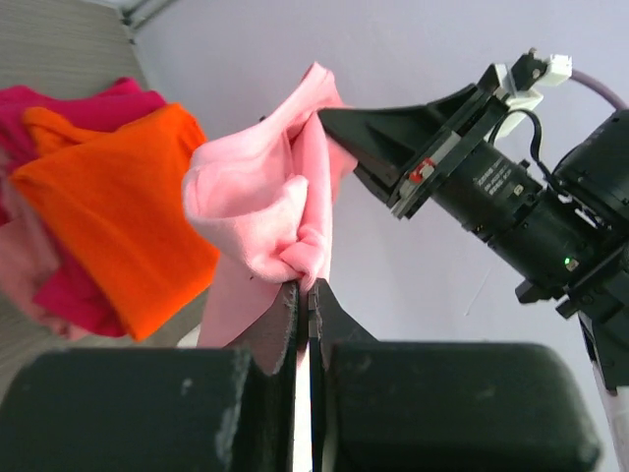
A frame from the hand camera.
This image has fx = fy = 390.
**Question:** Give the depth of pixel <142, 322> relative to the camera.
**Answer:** 339 mm

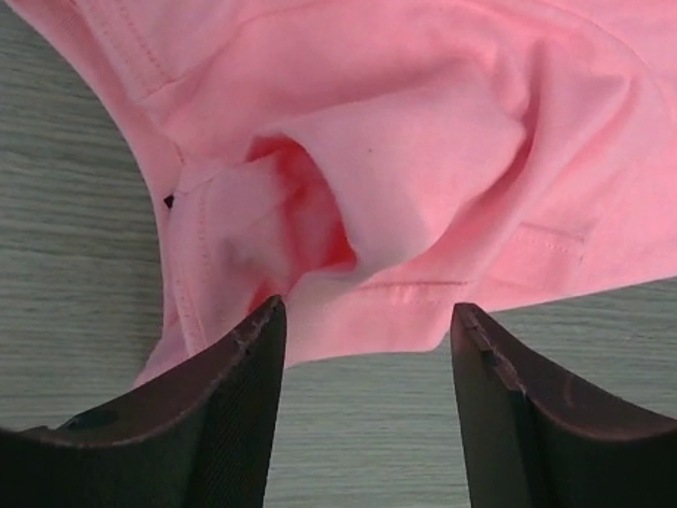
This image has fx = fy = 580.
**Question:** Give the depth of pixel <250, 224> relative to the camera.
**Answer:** 171 mm

